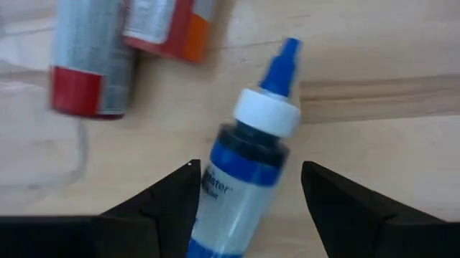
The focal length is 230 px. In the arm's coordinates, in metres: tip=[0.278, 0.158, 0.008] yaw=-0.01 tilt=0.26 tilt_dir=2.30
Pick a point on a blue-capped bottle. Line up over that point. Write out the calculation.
Blue-capped bottle: pixel (252, 143)
Where the gripper would land: (253, 169)
Offset right in the picture ~ 0.000 m
Offset up in the picture ~ 0.014 m
Picture right, in the arm's axes = (cos(yaw), sin(yaw)) = (cos(-0.01), sin(-0.01)) = (1.000, -0.010)
Picture up, in the arm's axes = (-sin(yaw), cos(yaw)) = (0.010, 1.000)
Move = offset right * picture right + offset up * picture up = 0.000 * (1.000, -0.010) + 0.014 * (0.010, 1.000) = (0.000, 0.014) m
Target = tip + move = (0.278, 0.158) + (0.000, 0.014) = (0.278, 0.172) m
Length of the move = sqrt(0.000**2 + 0.014**2) = 0.014 m
Lined up to begin with (within 0.02 m)? 0.014 < 0.02, so yes
